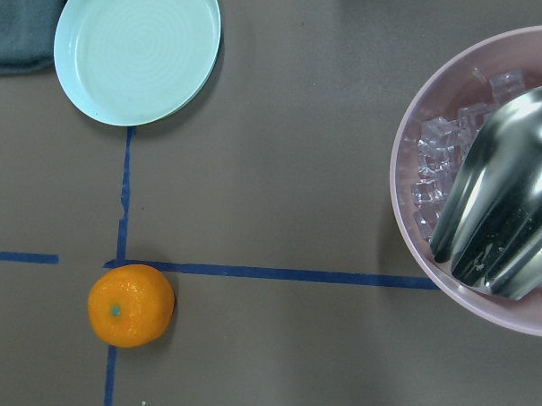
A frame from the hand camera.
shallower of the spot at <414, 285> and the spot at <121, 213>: The spot at <414, 285>.
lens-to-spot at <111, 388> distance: 16.2 in.
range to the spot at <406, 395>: 14.0 in.
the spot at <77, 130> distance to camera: 17.7 in.
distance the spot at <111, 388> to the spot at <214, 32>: 14.6 in.
